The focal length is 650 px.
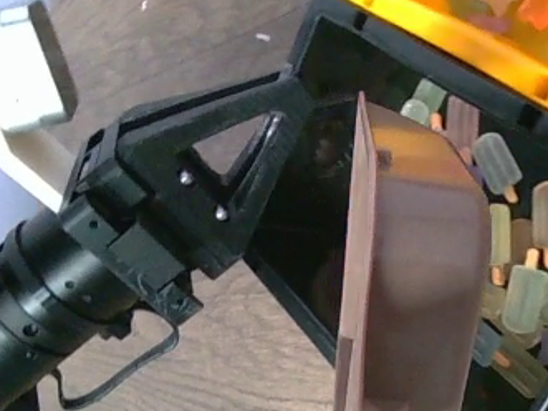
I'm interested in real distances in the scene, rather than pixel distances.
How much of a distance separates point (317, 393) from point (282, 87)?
18.2cm

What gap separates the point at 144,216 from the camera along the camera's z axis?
10.21 inches

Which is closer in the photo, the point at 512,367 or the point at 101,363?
the point at 512,367

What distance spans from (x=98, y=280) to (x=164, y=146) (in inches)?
2.47

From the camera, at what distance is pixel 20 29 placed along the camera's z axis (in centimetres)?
25.0

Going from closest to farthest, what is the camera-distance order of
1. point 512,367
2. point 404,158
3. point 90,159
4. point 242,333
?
point 404,158
point 512,367
point 90,159
point 242,333

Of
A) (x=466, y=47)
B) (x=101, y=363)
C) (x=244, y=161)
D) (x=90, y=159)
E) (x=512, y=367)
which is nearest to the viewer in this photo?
(x=466, y=47)

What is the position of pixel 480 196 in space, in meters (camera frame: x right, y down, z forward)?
(0.038, -0.002, 0.115)

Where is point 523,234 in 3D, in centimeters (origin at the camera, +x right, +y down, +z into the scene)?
(10.7, 1.2, 26.5)

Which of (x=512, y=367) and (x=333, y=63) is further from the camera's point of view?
(x=333, y=63)

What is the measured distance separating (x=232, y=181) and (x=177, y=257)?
52 mm

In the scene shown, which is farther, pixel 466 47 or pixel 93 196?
pixel 93 196

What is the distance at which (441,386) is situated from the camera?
113 mm

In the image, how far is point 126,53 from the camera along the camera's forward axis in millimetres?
599

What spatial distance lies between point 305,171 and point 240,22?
18.6 centimetres

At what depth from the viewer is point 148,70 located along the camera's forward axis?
1.852 ft

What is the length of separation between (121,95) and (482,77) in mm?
444

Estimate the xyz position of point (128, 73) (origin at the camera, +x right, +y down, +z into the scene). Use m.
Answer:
(-0.124, -0.114, 0.592)

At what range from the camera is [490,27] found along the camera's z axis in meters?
0.283

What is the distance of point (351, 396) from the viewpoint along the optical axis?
0.356 ft

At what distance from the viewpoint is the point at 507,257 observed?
0.262 metres

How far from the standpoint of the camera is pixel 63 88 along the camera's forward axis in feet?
0.880

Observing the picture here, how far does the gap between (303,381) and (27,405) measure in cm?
14.3
